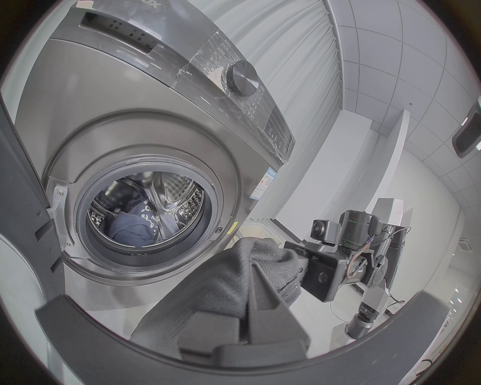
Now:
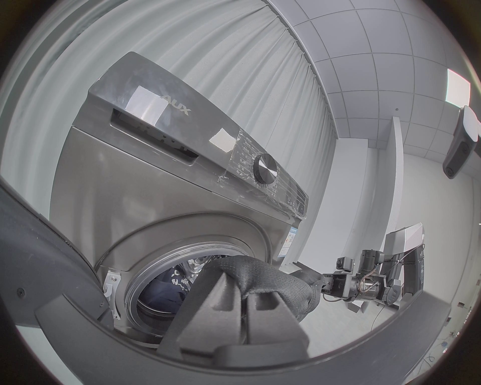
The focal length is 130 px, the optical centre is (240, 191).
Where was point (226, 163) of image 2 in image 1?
[190, 55]
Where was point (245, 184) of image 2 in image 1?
[213, 87]
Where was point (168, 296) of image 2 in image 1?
[132, 229]
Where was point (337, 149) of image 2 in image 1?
[338, 119]
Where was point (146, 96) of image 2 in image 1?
out of view
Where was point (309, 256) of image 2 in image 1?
[286, 215]
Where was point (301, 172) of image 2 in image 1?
[295, 129]
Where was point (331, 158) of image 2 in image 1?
[330, 126]
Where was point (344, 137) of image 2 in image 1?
[349, 110]
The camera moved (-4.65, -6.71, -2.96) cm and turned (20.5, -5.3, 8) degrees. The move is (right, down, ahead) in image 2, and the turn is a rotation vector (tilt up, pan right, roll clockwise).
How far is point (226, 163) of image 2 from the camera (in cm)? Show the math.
In image 1: (190, 55)
Lens distortion: too large to triangulate
Depth ≈ 19.3 cm
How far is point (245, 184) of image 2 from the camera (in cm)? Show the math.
In image 1: (213, 87)
Lens distortion: too large to triangulate
Depth ≈ 22.9 cm
